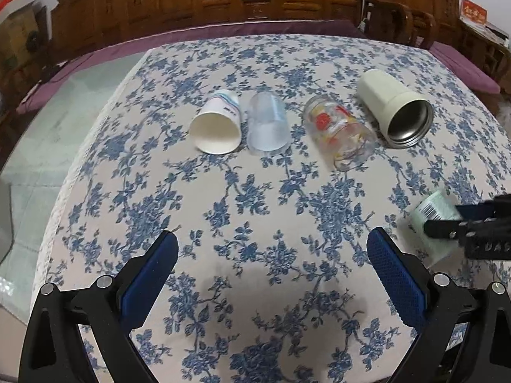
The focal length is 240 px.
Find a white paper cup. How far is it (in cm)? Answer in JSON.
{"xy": [218, 129], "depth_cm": 30.2}
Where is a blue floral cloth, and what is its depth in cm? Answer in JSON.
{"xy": [235, 211], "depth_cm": 26.8}
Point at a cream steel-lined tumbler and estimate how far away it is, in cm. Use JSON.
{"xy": [394, 106], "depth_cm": 28.8}
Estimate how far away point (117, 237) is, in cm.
23.8
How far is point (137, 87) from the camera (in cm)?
46.4
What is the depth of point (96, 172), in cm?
30.2
